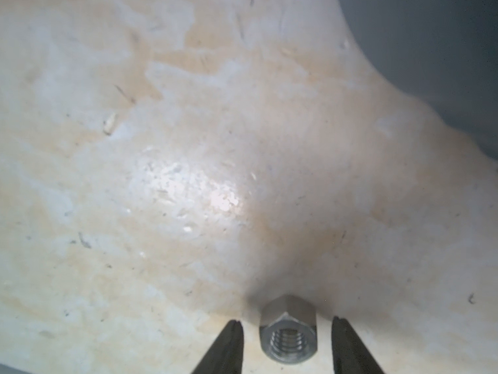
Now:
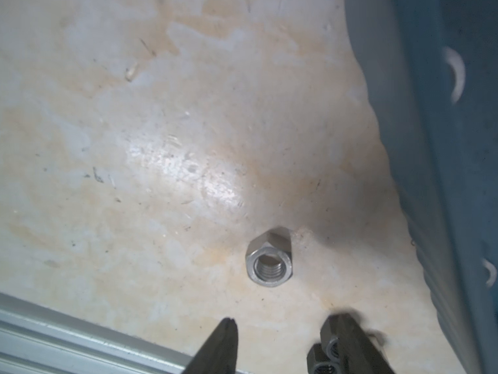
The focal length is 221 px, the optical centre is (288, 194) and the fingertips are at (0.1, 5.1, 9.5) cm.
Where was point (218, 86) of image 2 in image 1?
[211, 130]
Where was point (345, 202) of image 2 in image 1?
[380, 256]
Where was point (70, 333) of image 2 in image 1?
out of view
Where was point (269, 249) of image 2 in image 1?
[290, 322]
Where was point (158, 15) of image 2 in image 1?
[134, 55]
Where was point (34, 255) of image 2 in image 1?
[27, 327]
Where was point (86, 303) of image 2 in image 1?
[85, 373]
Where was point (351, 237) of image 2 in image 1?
[388, 297]
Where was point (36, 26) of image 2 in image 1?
[0, 84]
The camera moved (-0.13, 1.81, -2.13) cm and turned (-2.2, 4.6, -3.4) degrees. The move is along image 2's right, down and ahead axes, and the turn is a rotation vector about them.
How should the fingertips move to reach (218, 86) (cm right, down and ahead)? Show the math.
Same point in image 1: (211, 130)
Lens distortion: small, but non-square pixels can throw off triangulation
Depth: about 9.5 cm
Right of the camera: about -3.0 cm
Down from the camera: about -4.3 cm
Offset = (right, down, depth) - fingertips = (-3.0, -4.3, 9.5) - (0.1, 5.1, 9.5) = (-3.1, -9.4, 0.0) cm
Between the fingers? no
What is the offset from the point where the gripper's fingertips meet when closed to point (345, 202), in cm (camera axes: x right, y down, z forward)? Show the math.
Same point in image 1: (380, 256)
Lens distortion: small
Corrected for the turn = (380, 256) rotated by (2.2, -4.6, 3.4) degrees = (356, 250)
Shift in y = 250 - 202 = 48 px
Pixels from centre = 250 - 194 = 56 px
Depth = (focal length * move down - pixels from centre * move ahead) / shift = (221 * 1.81 - 56 * (-2.13)) / 48 = (400.01 - (-119.28)) / 48 = 519.29 / 48 = 10.8 cm
Right of the camera = (x - centre x) * depth / focal length = (345 - 288) * 10.8 / 221 = 2.8 cm
Down from the camera = (y - centre y) * depth / focal length = (202 - 194) * 10.8 / 221 = 0.4 cm
Offset = (right, down, depth) - fingertips = (2.8, 0.4, 10.8) - (0.1, 5.1, 9.5) = (2.7, -4.7, 1.3) cm
Between the fingers? no
